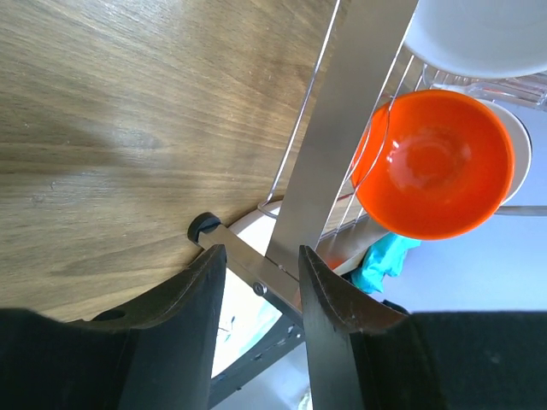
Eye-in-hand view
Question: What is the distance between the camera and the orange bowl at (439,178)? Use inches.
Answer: 10.3 in

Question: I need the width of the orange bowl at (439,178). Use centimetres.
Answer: 10.2 cm

